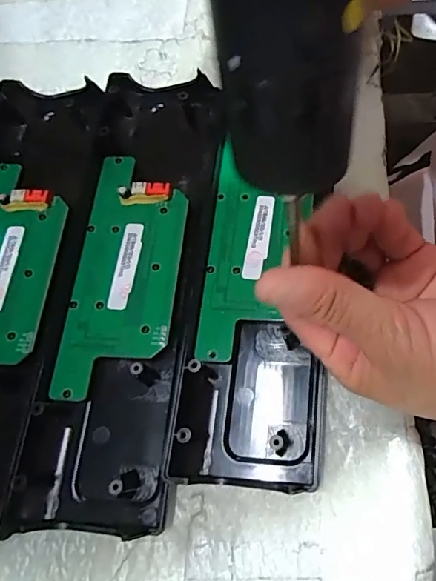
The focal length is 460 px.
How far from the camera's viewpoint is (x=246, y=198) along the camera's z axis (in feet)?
0.837

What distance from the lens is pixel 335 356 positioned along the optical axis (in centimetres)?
18.0

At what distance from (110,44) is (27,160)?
103 millimetres

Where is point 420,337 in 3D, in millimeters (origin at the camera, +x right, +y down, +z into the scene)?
(69, 15, 144)

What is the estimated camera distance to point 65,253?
26.8 centimetres

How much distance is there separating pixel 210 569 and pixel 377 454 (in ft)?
0.296

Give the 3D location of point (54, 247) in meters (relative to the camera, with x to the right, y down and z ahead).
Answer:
(-0.085, -0.025, 0.270)

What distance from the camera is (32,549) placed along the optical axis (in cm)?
23.2

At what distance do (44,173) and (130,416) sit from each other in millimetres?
154

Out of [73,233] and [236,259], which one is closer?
[236,259]

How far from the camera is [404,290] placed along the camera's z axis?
0.181 m

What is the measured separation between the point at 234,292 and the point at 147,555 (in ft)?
0.413

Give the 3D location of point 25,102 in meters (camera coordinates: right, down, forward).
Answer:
(-0.117, -0.120, 0.310)

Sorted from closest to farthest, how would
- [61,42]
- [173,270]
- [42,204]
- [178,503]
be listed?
[178,503]
[173,270]
[42,204]
[61,42]

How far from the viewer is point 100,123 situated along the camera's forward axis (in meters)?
0.291

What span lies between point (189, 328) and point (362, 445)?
10.2 centimetres

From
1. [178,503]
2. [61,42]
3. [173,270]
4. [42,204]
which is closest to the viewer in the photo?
[178,503]

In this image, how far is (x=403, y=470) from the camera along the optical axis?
0.206 metres

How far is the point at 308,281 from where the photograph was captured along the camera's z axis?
15.0cm

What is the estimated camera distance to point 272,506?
212 millimetres

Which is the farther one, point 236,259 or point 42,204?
point 42,204

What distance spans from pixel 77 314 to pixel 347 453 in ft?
0.500
